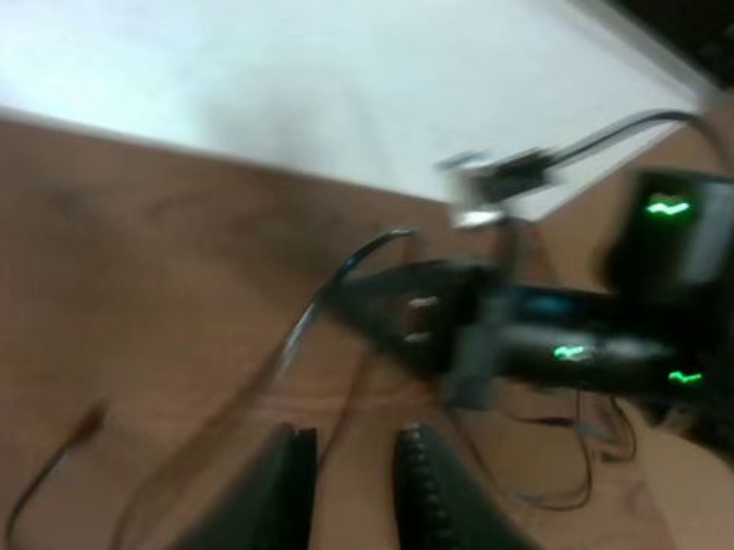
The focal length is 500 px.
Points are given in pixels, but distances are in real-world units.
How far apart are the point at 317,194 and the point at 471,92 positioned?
25.6cm

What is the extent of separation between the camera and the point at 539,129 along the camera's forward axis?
2.577ft

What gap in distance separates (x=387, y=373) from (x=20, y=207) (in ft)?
1.47

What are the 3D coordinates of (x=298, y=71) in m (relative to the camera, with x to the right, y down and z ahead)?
(-0.078, -0.233, 0.564)

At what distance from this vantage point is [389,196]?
82.4 cm

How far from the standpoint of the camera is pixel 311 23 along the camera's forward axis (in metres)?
0.51

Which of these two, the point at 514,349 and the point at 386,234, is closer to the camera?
the point at 514,349

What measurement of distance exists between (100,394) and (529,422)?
597 mm

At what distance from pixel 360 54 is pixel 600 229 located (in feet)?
2.10

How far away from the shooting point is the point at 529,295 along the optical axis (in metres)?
0.27

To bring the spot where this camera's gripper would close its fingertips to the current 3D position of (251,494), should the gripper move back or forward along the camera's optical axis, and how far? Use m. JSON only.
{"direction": "back", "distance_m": 0.030}

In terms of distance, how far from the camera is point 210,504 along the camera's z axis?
1.470 feet

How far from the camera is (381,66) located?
58.9 centimetres

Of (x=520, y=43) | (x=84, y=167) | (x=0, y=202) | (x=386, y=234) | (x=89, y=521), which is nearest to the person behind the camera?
(x=89, y=521)

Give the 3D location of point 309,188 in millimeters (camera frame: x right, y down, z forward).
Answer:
(-84, -126, 725)

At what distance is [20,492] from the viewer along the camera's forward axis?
374mm

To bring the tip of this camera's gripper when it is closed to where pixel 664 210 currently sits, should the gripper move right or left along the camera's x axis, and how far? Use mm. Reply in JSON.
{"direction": "right", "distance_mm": 141}

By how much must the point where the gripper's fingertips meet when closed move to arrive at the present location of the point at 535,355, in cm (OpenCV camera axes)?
(9.1, 0.8, 16.4)

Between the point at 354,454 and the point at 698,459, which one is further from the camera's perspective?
the point at 698,459

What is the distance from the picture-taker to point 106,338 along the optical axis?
463 millimetres

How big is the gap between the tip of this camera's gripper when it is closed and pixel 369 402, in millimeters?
525

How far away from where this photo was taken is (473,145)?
78.1cm

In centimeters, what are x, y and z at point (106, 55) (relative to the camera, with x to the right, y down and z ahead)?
(-25.8, -21.7, 48.1)

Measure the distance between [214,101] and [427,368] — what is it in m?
0.44

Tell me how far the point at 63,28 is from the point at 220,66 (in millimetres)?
148

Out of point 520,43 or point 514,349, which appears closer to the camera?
point 514,349

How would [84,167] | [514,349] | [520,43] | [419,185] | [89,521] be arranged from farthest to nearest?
[419,185]
[520,43]
[84,167]
[89,521]
[514,349]
